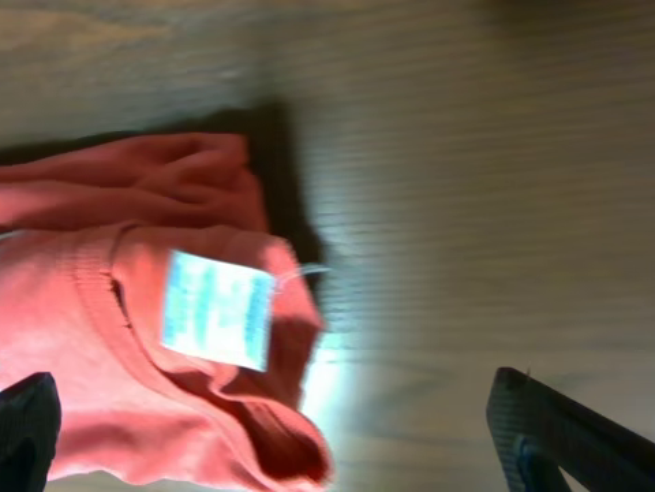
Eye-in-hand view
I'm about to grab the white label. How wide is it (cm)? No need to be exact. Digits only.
3
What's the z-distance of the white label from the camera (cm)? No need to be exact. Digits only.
14
